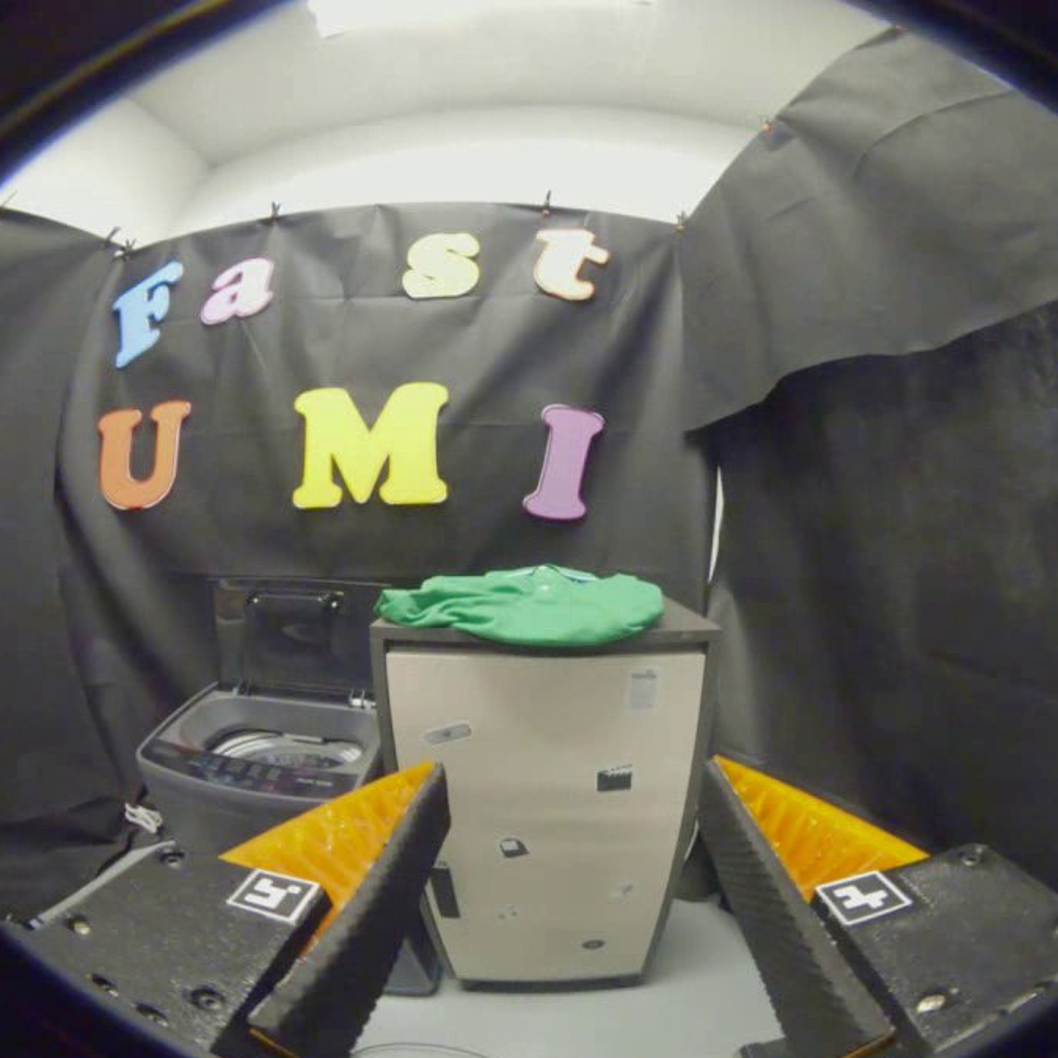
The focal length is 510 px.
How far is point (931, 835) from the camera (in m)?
0.49
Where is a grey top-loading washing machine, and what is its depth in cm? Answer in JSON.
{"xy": [256, 769], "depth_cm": 53.0}
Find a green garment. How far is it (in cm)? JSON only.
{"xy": [526, 606], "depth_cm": 56.8}
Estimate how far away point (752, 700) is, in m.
1.03
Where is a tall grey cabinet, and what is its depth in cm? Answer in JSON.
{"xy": [547, 817], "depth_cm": 55.4}
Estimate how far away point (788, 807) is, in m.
0.11
